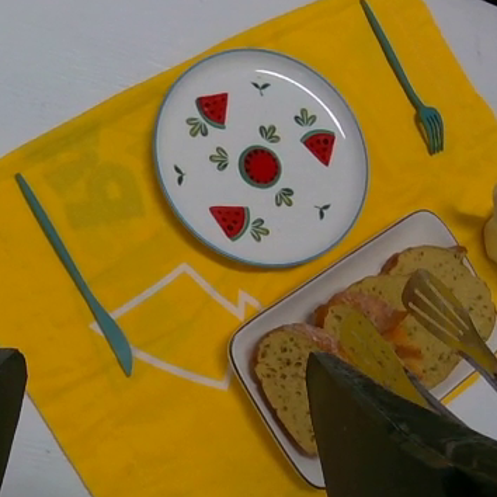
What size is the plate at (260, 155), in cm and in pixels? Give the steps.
Actual size ~ 20.6 cm
Edges: (261, 51), (261, 266)
Size in the image = 266 - 51 = 215 px
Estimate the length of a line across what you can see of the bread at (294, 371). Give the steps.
Actual size ~ 8.3 cm
Edges: (281, 423), (306, 324)
Size in the image = sqrt((306 - 281)**2 + (423 - 324)**2) = 102 px
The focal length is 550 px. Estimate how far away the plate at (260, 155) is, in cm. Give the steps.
Distance from the camera = focal length * actual size / size in the image = 550 * 20.6 / 215 = 52.7 cm
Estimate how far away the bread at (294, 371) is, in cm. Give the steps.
Distance from the camera = focal length * actual size / size in the image = 550 * 8.3 / 102 = 44.8 cm
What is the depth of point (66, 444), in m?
0.435
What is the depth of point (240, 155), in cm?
50.3
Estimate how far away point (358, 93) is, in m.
0.551
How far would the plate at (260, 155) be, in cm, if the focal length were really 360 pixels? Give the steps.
Distance from the camera = focal length * actual size / size in the image = 360 * 20.6 / 215 = 34.5 cm
